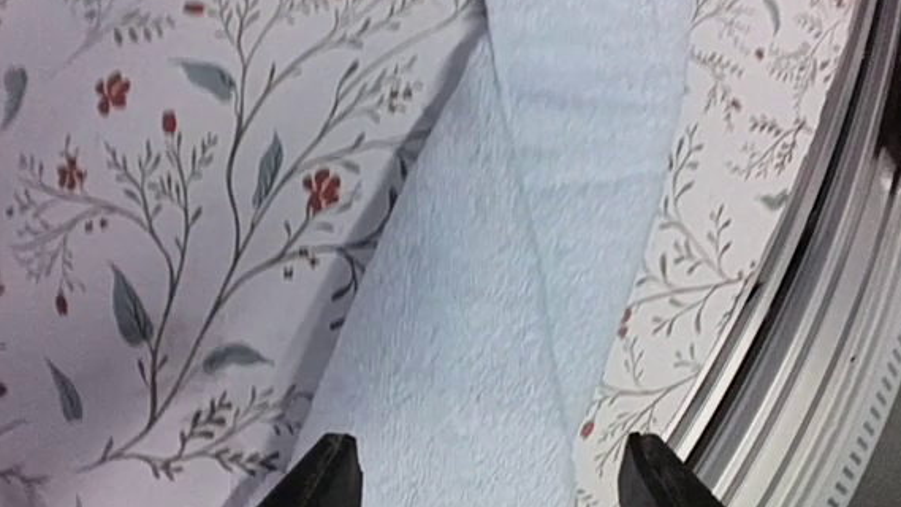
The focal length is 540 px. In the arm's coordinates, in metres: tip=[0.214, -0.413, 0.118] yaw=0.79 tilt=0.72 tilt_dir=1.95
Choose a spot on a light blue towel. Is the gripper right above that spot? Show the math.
Light blue towel: at (517, 304)
Going straight down, the gripper lands at: (400, 383)
Error right in the picture ≈ 0.046 m
Error up in the picture ≈ 0.029 m
Picture right, in the arm's axes = (cos(yaw), sin(yaw)) = (cos(0.79), sin(0.79)) = (0.704, 0.710)
Picture up, in the arm's axes = (-sin(yaw), cos(yaw)) = (-0.710, 0.704)
Move = error right * picture right + error up * picture up = 0.046 * (0.704, 0.710) + 0.029 * (-0.710, 0.704) = (0.012, 0.053) m
Goal = tip + move = (0.214, -0.413) + (0.012, 0.053) = (0.226, -0.360) m
Length of the move = sqrt(0.012^2 + 0.053^2) = 0.054 m
Lined up (within 0.02 m)? 0.054 >= 0.02, so no
